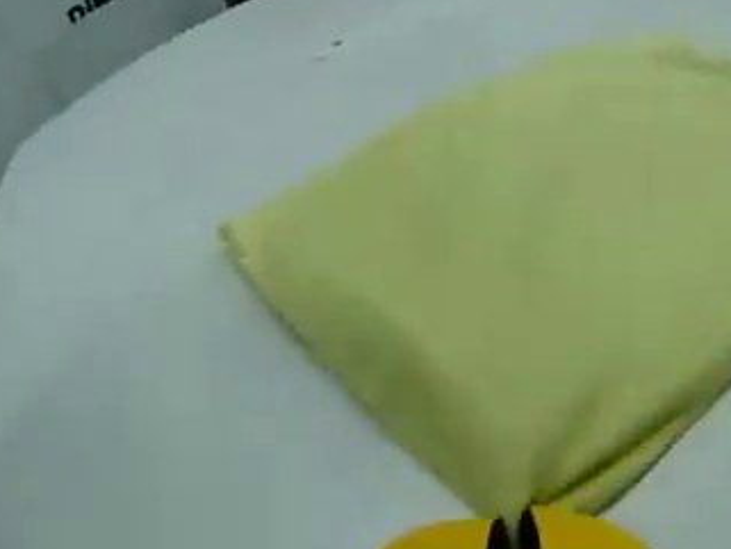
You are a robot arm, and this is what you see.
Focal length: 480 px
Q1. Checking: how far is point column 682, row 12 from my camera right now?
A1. Around 35.4 cm

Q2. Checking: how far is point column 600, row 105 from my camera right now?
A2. Around 24.2 cm

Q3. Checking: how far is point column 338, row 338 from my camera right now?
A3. Around 18.2 cm

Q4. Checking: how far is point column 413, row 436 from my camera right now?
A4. Around 14.8 cm

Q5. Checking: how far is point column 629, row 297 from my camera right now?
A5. Around 15.3 cm

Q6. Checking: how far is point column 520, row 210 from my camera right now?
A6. Around 19.8 cm

